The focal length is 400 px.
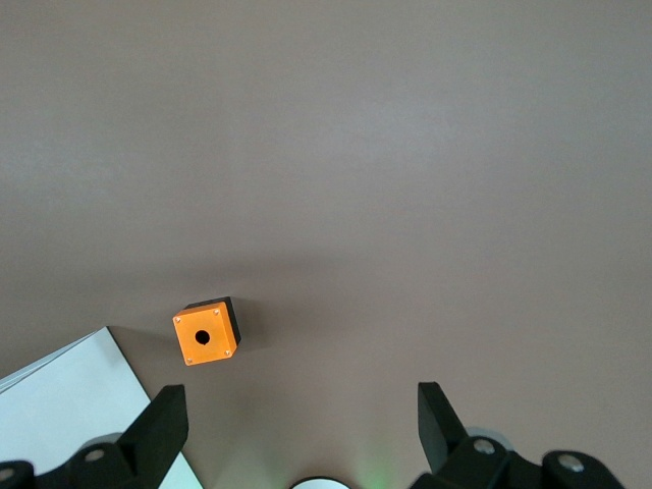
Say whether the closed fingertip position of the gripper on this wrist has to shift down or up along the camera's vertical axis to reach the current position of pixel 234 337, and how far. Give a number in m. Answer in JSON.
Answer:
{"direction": "down", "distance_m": 0.081}

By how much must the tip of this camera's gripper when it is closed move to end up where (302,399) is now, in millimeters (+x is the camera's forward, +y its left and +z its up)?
(487, 33, -195)

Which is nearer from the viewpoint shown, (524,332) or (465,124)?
(465,124)

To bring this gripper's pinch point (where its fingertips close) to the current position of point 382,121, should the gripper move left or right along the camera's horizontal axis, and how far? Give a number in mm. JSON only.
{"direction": "right", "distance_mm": 91}

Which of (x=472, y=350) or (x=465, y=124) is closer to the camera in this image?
(x=465, y=124)

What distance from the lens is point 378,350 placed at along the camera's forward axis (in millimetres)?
636

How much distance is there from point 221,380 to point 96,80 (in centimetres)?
50.0

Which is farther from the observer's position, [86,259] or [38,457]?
[86,259]

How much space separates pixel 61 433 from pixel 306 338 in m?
0.337

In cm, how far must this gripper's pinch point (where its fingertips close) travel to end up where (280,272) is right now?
45.9

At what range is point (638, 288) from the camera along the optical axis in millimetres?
617

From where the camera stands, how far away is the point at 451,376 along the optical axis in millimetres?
642

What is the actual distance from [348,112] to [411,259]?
0.790 ft

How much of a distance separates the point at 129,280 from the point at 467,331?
54.3 centimetres

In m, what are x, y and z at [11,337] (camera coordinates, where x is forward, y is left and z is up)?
(0.638, 0.517, -0.150)

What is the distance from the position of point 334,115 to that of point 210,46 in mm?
206

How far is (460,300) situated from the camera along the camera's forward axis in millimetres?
622

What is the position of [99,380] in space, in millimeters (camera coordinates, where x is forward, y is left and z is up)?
(560, 328, -193)

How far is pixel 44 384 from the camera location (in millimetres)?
471

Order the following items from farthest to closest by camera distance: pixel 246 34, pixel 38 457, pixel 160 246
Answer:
pixel 160 246 > pixel 246 34 > pixel 38 457

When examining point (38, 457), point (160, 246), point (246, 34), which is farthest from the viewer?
point (160, 246)

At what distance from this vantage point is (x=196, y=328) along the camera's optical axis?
1.869 feet

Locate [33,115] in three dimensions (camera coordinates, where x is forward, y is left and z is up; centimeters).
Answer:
(58.5, 44.3, 19.6)

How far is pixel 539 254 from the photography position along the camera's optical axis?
0.610 meters

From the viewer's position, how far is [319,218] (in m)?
0.605

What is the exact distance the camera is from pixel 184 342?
574mm

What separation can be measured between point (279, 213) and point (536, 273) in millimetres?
412
